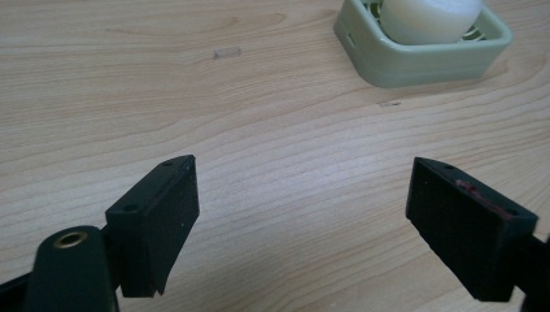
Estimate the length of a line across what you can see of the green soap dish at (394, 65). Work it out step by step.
Physical size ≈ 12.2 cm
Edges: (342, 42), (502, 50)
Size in the image = √((502 − 342)² + (50 − 42)²) = 160 px
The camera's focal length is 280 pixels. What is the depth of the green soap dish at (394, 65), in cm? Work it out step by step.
Distance from the camera = focal length × physical size ÷ size in the image = 280 × 12.2 ÷ 160 = 21.4 cm
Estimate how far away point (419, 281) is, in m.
0.14
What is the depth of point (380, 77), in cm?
20.8
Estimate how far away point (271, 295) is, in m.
0.13
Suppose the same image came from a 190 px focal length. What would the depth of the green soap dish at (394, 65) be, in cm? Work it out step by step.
Distance from the camera = focal length × physical size ÷ size in the image = 190 × 12.2 ÷ 160 = 14.5 cm
